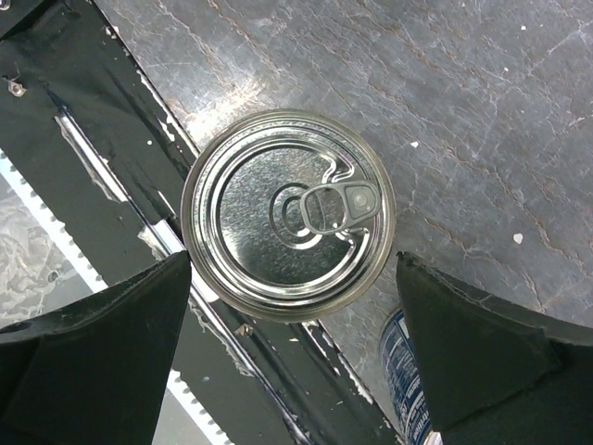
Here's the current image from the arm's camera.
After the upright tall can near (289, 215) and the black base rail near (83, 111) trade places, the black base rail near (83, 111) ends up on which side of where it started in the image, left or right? right
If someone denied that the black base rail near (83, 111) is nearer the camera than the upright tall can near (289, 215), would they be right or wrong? right
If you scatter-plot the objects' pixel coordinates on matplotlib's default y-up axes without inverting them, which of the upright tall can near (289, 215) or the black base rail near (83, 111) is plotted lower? the black base rail
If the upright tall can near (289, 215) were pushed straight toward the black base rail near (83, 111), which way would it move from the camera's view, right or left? left
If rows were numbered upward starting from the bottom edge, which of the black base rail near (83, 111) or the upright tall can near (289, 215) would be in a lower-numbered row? the upright tall can
